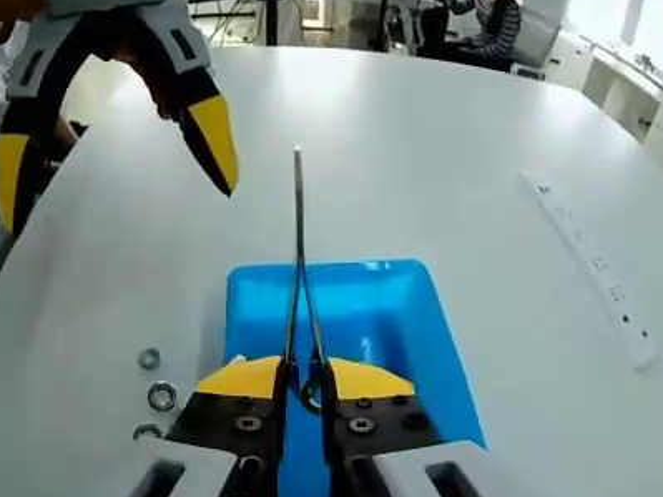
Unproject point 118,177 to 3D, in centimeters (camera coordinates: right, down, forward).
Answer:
(-22.3, -7.0, 31.5)

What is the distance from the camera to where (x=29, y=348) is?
0.179 metres

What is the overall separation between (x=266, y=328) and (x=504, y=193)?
308mm

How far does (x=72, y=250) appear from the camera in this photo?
0.805ft

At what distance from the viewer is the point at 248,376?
9.8 cm

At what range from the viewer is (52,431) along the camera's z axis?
0.148m

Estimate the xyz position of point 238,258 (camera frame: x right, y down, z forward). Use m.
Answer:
(-0.073, 0.009, 0.271)

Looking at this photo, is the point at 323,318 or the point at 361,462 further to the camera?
the point at 323,318

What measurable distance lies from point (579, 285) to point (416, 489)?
33.3cm

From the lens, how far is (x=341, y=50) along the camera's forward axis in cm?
66.4

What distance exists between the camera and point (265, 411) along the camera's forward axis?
79mm

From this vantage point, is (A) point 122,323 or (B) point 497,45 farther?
(B) point 497,45

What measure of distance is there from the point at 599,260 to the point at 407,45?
7.099 ft

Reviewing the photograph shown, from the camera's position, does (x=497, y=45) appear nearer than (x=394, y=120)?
No

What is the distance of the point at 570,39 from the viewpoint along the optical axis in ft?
7.177

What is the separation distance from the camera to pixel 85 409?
0.547 feet

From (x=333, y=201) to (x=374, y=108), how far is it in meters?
0.223

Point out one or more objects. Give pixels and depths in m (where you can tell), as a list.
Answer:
- tweezers (298, 231)
- container (376, 323): 0.241 m
